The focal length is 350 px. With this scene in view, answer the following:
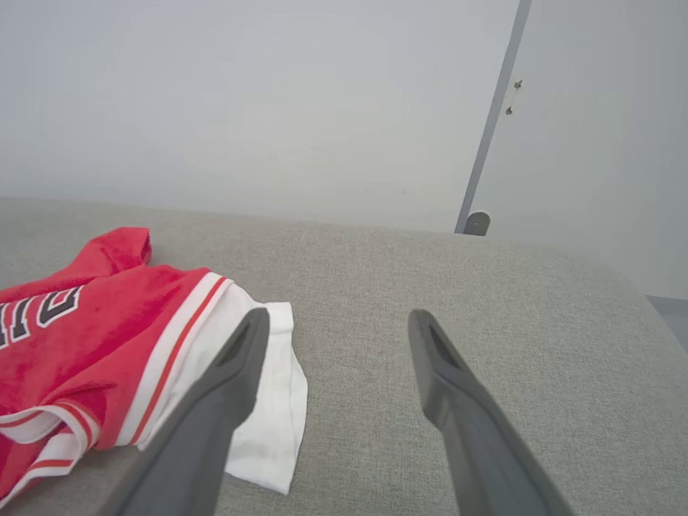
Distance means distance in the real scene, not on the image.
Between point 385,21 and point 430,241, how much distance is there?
0.286 m

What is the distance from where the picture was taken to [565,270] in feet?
1.261

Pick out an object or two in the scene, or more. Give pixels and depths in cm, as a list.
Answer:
- garment (41, 343): 19.5 cm

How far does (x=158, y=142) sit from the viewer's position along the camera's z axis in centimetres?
59.0

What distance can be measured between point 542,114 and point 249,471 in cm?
63.2

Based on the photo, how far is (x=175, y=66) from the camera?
1.693 ft

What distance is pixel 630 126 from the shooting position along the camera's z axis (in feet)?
1.853

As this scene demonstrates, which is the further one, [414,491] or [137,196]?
[137,196]

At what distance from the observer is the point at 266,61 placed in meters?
0.504

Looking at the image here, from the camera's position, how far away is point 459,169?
0.570 m

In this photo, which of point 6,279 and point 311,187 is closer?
point 6,279

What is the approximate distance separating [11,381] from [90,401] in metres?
0.075

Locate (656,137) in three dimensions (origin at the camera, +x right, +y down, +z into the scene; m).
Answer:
(0.499, -0.192, 0.570)

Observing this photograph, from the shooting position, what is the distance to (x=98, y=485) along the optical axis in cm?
18.7

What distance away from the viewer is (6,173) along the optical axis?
651 millimetres

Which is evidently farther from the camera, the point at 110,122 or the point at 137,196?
the point at 137,196

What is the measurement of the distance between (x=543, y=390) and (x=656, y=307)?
2.468 feet

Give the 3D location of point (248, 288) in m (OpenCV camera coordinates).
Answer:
(-0.087, 0.028, 0.316)
